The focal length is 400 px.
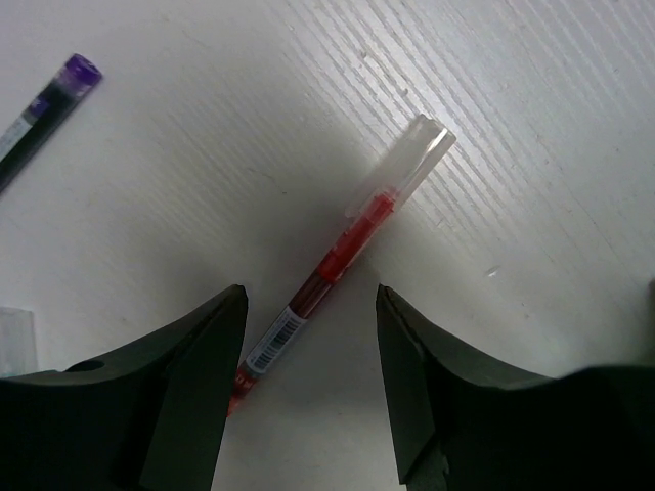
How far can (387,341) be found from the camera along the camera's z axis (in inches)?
4.97

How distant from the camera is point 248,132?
0.463 feet

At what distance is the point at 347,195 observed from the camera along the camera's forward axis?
0.146m

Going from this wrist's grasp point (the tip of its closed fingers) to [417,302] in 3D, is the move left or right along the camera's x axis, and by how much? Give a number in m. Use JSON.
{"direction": "right", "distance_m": 0.041}

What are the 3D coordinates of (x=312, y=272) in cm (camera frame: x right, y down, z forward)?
(-0.6, 0.8, 15.2)

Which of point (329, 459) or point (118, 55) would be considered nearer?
point (118, 55)

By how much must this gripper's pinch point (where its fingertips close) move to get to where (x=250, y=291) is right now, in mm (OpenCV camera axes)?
(-24, -1, 7)

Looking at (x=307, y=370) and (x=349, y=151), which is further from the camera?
(x=307, y=370)

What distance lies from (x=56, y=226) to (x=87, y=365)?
0.101m

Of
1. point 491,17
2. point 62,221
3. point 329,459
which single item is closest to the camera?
point 491,17

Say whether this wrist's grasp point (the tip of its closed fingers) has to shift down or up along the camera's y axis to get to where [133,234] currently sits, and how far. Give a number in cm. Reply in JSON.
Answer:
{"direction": "up", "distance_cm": 2.3}

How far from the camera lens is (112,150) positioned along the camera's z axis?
14.5 centimetres

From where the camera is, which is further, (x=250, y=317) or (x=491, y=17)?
(x=250, y=317)

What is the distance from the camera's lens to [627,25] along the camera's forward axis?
127 millimetres

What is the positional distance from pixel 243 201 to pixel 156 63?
55mm

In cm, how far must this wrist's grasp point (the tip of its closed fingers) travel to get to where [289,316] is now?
1.2

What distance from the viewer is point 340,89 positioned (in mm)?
136

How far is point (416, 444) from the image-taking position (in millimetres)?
86

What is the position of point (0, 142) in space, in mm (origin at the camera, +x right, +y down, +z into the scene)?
(-115, -38, 139)

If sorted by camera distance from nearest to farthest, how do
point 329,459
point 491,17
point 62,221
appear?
point 491,17
point 62,221
point 329,459

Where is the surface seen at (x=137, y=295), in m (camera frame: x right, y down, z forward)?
(-0.076, 0.017, 0.159)

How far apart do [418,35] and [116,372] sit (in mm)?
129

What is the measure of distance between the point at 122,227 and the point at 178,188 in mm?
28

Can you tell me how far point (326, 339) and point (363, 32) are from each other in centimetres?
11.2

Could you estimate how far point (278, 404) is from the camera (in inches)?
6.66

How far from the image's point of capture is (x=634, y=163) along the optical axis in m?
0.138
